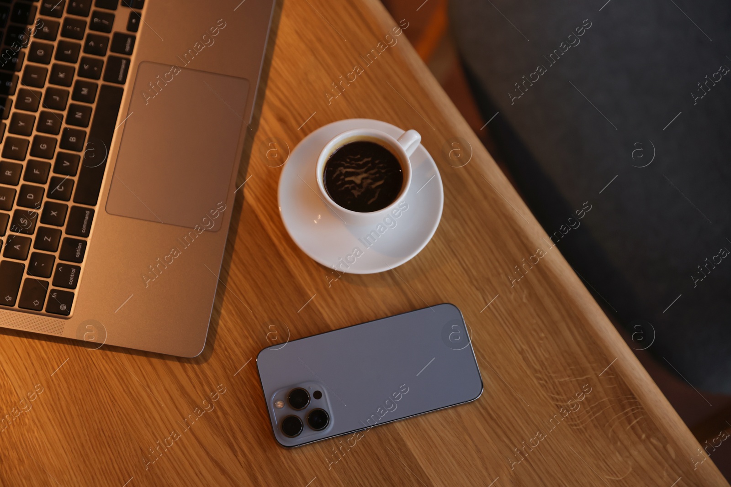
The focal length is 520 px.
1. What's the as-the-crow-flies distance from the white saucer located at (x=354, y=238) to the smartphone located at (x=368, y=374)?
approx. 0.102 m
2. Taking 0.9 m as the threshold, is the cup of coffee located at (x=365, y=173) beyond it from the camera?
no
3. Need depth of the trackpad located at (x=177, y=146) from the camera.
approx. 0.405 m
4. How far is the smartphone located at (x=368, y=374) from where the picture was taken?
approx. 0.390 m
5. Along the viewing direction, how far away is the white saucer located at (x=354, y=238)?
approx. 0.394 m
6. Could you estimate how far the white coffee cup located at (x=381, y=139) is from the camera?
approx. 0.379 m
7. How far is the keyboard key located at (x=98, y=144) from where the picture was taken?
approx. 0.396 m
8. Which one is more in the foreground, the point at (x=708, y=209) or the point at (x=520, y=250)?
the point at (x=520, y=250)
